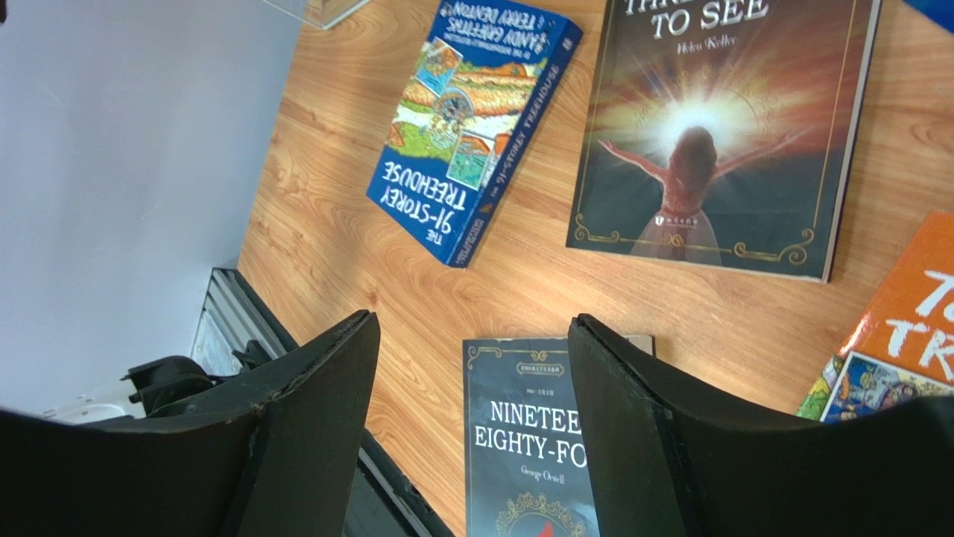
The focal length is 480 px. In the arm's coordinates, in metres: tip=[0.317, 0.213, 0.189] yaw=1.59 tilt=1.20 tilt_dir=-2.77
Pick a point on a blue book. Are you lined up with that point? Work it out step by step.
Blue book: pixel (498, 47)
Going straight down, the gripper lands at: (675, 336)
Gap right in the image ~ -0.102 m
Gap up in the image ~ 0.218 m
Image right, in the arm's axes = (cos(yaw), sin(yaw)) = (cos(1.59), sin(1.59)) = (-0.019, 1.000)
Image up, in the arm's axes = (-sin(yaw), cos(yaw)) = (-1.000, -0.019)
Move = gap right * image right + gap up * image up = -0.102 * (-0.019, 1.000) + 0.218 * (-1.000, -0.019) = (-0.216, -0.106) m
New position = tip + move = (0.317, 0.213) + (-0.216, -0.106) = (0.101, 0.107) m
Length of the move = sqrt((-0.216)**2 + (-0.106)**2) = 0.241 m
Lined up (within 0.02 m)? 0.241 >= 0.02, so no
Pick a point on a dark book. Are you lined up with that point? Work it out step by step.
Dark book: pixel (730, 75)
Going straight down, the gripper lands at: (675, 336)
Gap right in the image ~ 0.047 m
Gap up in the image ~ 0.137 m
Image right, in the arm's axes = (cos(yaw), sin(yaw)) = (cos(1.59), sin(1.59)) = (-0.019, 1.000)
Image up, in the arm's axes = (-sin(yaw), cos(yaw)) = (-1.000, -0.019)
Move = gap right * image right + gap up * image up = 0.047 * (-0.019, 1.000) + 0.137 * (-1.000, -0.019) = (-0.138, 0.044) m
New position = tip + move = (0.317, 0.213) + (-0.138, 0.044) = (0.179, 0.257) m
Length of the move = sqrt((-0.138)**2 + 0.044**2) = 0.145 m
Lined up (within 0.02 m)? 0.145 >= 0.02, so no
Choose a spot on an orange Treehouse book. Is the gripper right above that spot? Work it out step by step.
Orange Treehouse book: pixel (892, 362)
Going straight down, the gripper lands at: (675, 336)
Gap right in the image ~ 0.095 m
Gap up in the image ~ -0.014 m
Image right, in the arm's axes = (cos(yaw), sin(yaw)) = (cos(1.59), sin(1.59)) = (-0.019, 1.000)
Image up, in the arm's axes = (-sin(yaw), cos(yaw)) = (-1.000, -0.019)
Move = gap right * image right + gap up * image up = 0.095 * (-0.019, 1.000) + (-0.014) * (-1.000, -0.019) = (0.012, 0.095) m
New position = tip + move = (0.317, 0.213) + (0.012, 0.095) = (0.329, 0.308) m
Length of the move = sqrt(0.012**2 + 0.095**2) = 0.096 m
Lined up (within 0.02 m)? 0.096 >= 0.02, so no
